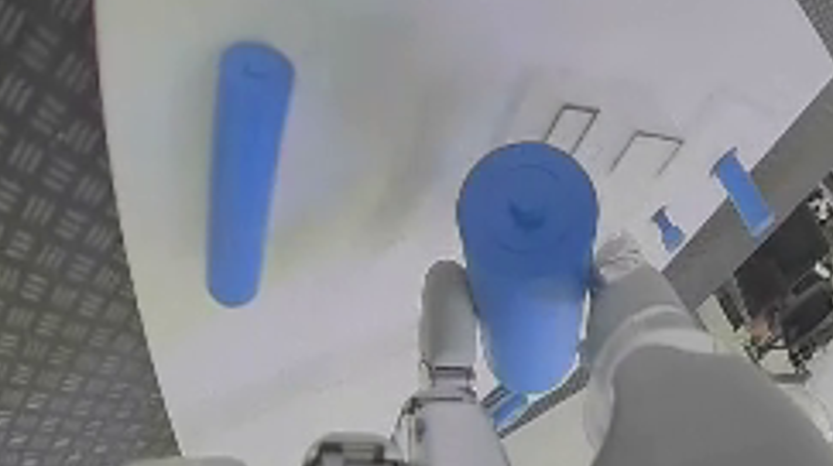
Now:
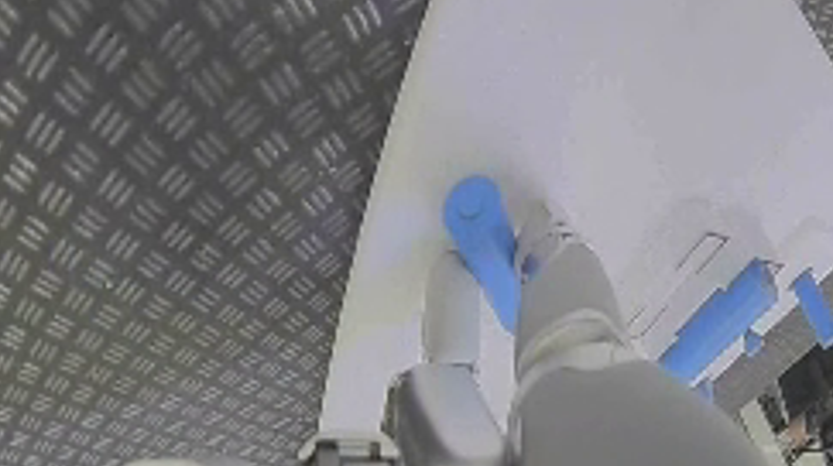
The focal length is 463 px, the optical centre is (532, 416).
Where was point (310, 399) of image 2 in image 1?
[149, 383]
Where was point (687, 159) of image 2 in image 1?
[525, 23]
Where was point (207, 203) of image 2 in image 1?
out of view
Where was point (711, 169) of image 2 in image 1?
[566, 34]
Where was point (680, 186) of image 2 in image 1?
[525, 59]
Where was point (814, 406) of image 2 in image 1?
[775, 303]
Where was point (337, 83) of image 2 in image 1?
[40, 51]
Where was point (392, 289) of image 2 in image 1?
[182, 250]
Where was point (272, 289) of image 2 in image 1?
[58, 283]
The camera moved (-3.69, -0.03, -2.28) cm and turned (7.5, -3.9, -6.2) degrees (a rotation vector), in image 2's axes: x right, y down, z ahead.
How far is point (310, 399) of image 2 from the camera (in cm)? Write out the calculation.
In image 1: (149, 383)
Lens distortion: too large to triangulate
Depth ~ 15.2 cm
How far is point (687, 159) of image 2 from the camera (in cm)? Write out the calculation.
In image 1: (525, 23)
Lens distortion: too large to triangulate
Depth ~ 13.8 cm
